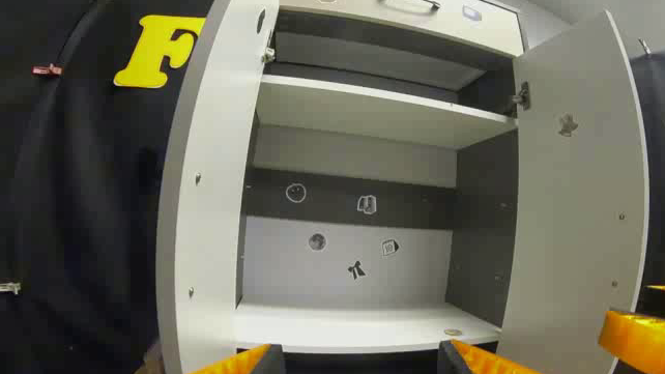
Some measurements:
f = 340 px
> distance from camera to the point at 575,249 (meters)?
0.373
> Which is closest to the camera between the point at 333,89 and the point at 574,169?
point at 574,169
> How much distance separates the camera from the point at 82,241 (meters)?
0.772
